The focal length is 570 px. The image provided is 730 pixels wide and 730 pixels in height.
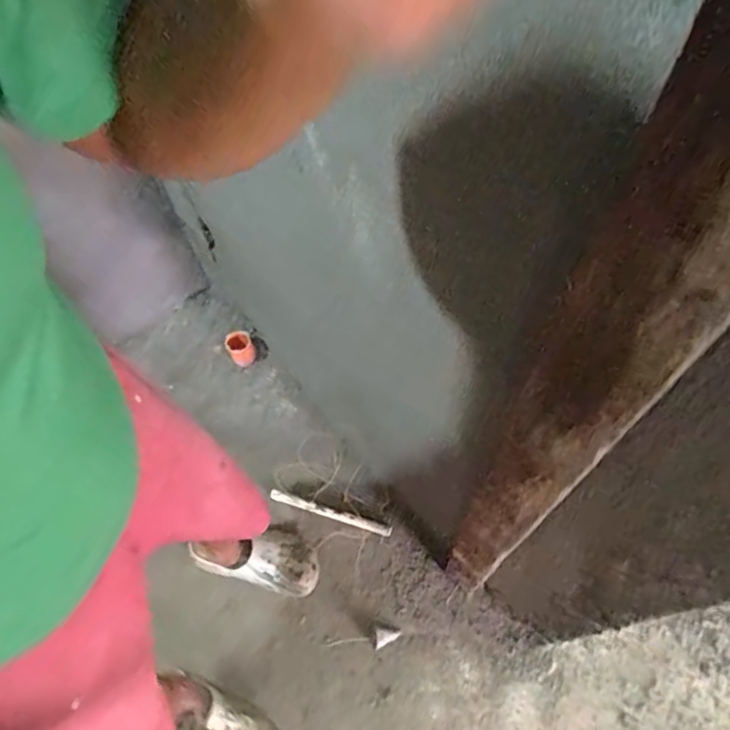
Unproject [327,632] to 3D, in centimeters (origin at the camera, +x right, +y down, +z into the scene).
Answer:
(-8.1, 57.8, 122.7)

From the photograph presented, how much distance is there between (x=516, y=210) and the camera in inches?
15.72

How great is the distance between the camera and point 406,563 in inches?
49.86

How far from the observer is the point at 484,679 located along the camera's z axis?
1.151m

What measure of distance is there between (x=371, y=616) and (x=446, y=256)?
3.163ft

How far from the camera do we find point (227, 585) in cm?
128.5

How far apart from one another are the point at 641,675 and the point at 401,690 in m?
0.486

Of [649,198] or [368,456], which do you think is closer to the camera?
[649,198]

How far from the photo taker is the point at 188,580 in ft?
4.216

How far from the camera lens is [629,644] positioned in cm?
117.2

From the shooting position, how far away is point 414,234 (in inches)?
20.54

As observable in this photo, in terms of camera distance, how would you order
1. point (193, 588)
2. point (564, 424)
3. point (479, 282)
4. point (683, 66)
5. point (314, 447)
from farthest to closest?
point (314, 447) > point (193, 588) > point (479, 282) > point (564, 424) > point (683, 66)

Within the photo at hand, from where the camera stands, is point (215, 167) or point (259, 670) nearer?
point (215, 167)

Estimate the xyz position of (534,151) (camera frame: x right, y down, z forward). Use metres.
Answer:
(0.104, -0.130, 0.347)

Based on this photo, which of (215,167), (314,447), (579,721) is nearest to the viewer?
(215,167)

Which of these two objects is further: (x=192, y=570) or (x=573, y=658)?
(x=192, y=570)

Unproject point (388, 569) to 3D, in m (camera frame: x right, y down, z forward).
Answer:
(0.052, 0.456, 1.267)

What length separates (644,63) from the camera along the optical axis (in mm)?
261

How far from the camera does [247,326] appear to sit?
1578 millimetres

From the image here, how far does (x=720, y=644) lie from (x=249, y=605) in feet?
3.253

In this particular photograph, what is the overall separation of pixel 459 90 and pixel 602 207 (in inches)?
4.58

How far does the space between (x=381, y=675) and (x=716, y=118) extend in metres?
1.201

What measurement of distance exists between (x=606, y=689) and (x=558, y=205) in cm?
113.6
